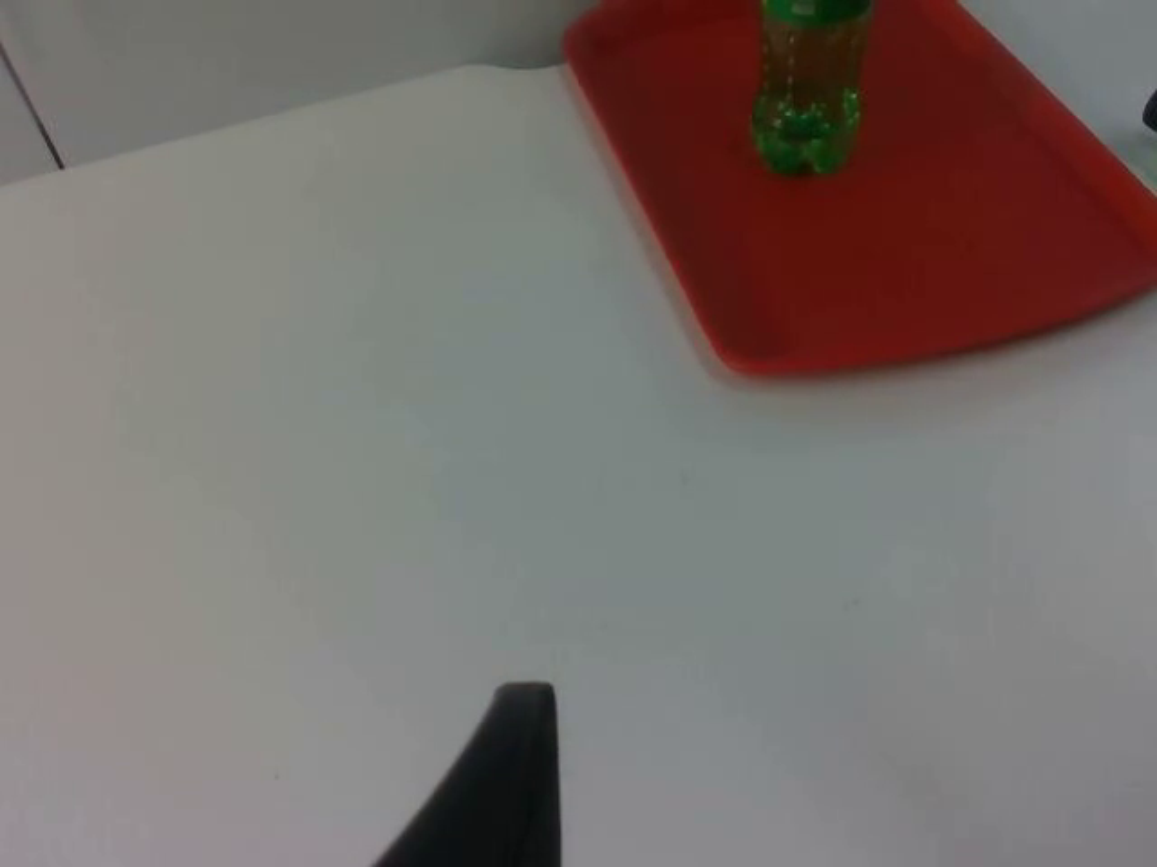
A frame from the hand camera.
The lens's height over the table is 39.7 cm.
